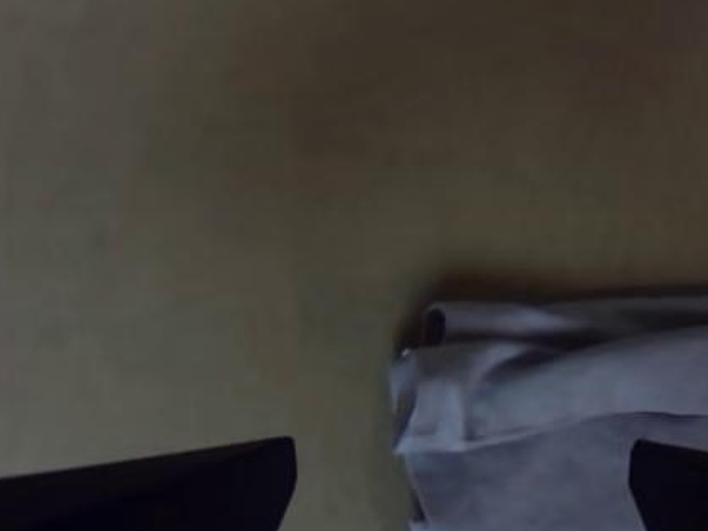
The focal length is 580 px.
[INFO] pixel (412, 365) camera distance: 19.6 cm
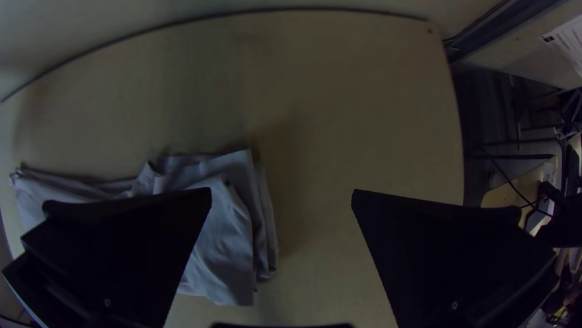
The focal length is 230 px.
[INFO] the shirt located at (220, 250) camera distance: 21.4 cm
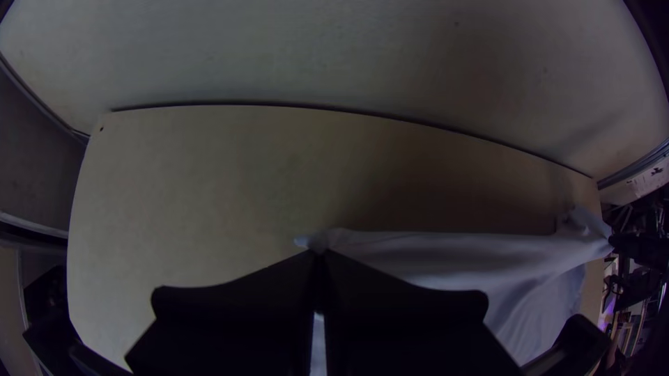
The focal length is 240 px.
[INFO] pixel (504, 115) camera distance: 25.4 cm
